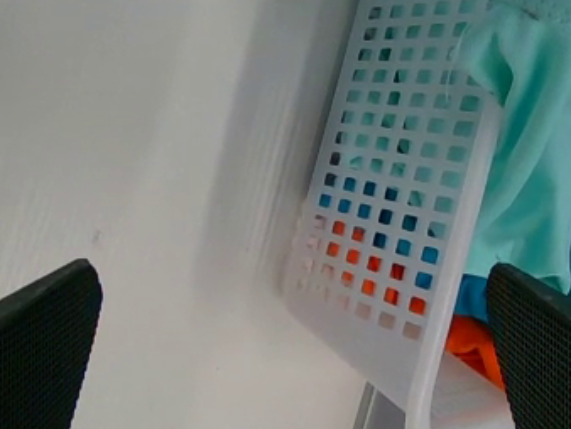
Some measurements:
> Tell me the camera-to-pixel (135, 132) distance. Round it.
It's roughly 10 inches from the lens.
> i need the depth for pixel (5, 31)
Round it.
Somewhere near 8 inches.
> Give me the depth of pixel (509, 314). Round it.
5 inches.
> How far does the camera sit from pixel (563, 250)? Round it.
Roughly 13 inches.
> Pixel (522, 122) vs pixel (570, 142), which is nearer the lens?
Closer: pixel (522, 122)
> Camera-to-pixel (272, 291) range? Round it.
Around 13 inches.
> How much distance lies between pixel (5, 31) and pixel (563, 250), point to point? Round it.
It comes to 11 inches.
